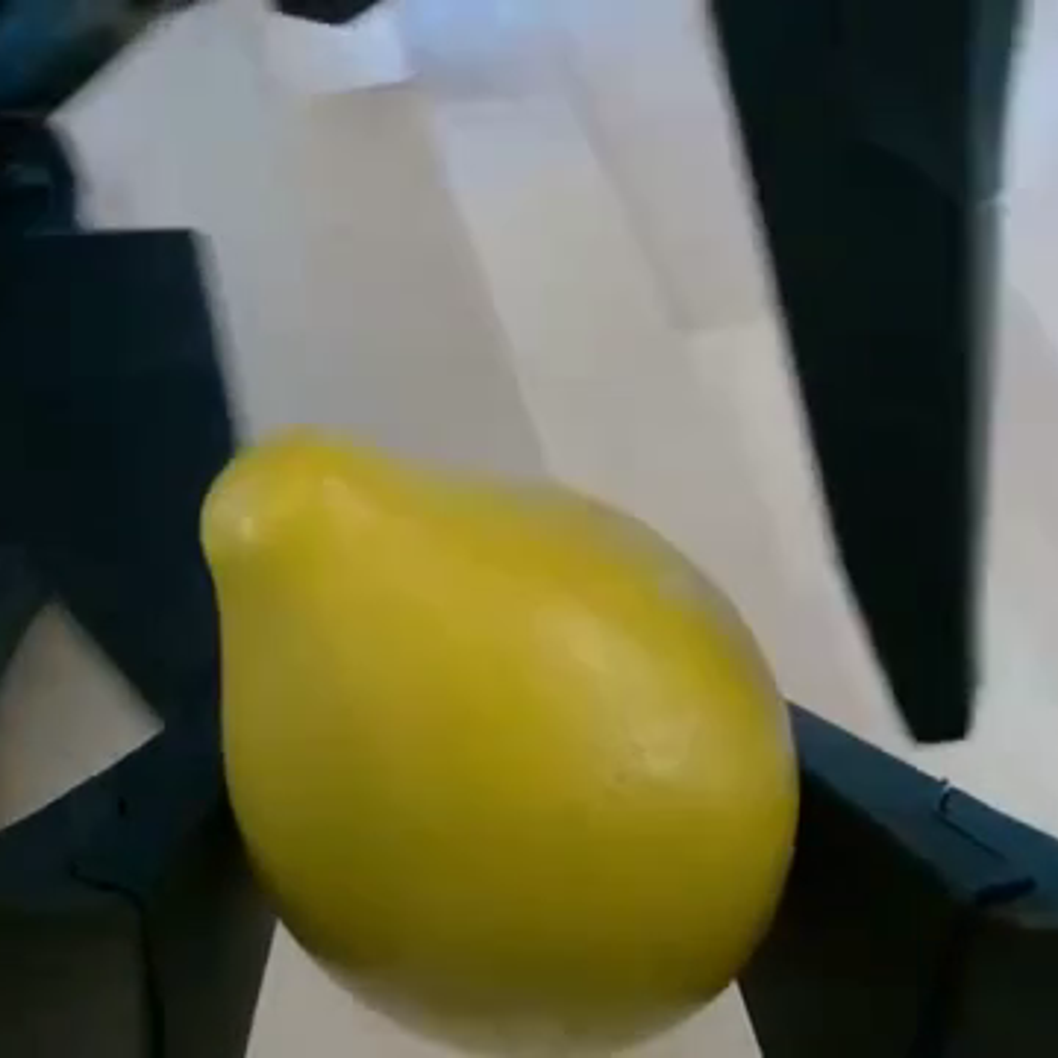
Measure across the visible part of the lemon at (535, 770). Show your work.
Real size ~ 4.7 cm
Opposite edges: (222, 701), (793, 828)
Size in pixels = sqrt((793 - 222)**2 + (828 - 701)**2) = 585 px
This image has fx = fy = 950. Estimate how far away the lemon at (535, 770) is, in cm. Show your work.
Depth = focal length * real size / size in pixels = 950 * 4.7 / 585 = 7.6 cm
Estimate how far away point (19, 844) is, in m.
0.064
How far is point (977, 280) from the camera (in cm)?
6.8
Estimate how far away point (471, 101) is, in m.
0.306
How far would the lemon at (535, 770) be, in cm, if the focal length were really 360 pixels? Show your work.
Depth = focal length * real size / size in pixels = 360 * 4.7 / 585 = 2.9 cm
